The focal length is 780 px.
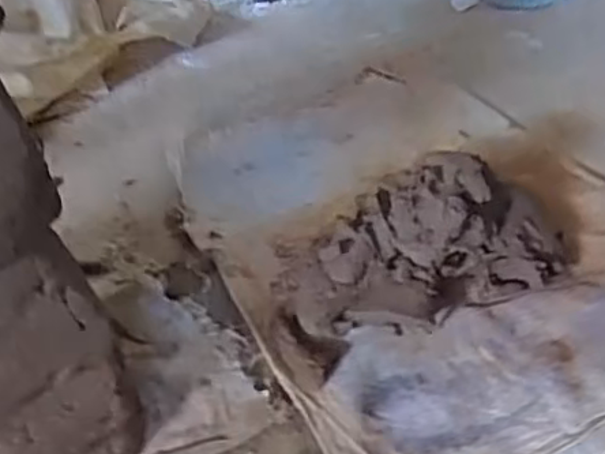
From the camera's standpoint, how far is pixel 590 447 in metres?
0.603

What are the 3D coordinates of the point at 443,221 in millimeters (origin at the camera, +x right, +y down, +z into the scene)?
(129, -5, 700)

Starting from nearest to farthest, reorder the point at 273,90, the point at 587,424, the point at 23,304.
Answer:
the point at 23,304
the point at 587,424
the point at 273,90

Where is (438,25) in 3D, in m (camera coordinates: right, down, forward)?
(0.230, -0.342, 1.307)

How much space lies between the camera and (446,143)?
3.292 feet

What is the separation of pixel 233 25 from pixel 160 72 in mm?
190

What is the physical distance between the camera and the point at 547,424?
63.1 cm

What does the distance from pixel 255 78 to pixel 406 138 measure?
1.069 ft

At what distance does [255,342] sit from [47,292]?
0.271 m

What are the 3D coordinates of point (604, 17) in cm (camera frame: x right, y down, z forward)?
(48.5, -34.0, 120.5)

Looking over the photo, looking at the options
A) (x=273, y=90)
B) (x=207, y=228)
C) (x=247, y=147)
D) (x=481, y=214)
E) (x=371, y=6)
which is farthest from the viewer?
(x=371, y=6)

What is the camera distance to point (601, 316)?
27.81 inches

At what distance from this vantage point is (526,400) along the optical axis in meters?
0.654

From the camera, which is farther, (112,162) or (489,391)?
(112,162)

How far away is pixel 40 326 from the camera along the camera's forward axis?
0.551 meters

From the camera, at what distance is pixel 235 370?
74.0 cm

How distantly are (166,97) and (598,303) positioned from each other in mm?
781

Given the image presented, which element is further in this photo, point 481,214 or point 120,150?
point 120,150

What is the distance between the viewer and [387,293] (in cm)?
72.7

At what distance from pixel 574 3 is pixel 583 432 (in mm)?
864

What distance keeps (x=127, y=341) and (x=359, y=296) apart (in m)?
0.236

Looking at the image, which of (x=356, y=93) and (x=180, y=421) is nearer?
(x=180, y=421)

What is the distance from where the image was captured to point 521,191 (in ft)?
2.586
